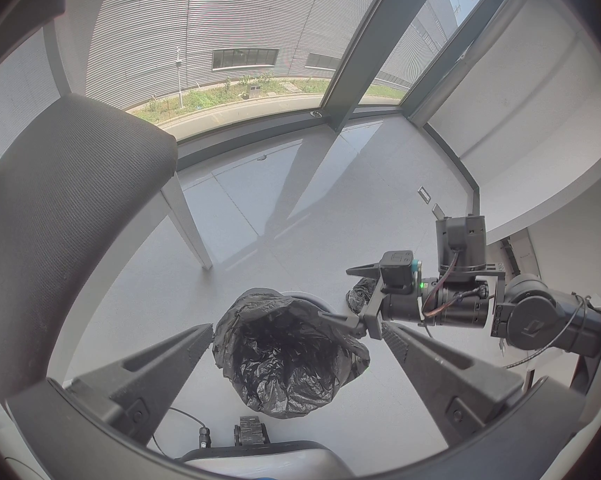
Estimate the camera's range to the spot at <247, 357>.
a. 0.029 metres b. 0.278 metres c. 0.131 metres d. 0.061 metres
b
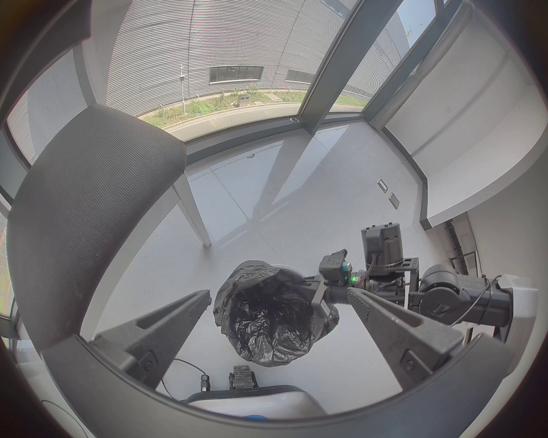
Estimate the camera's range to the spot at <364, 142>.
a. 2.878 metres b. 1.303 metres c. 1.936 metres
b
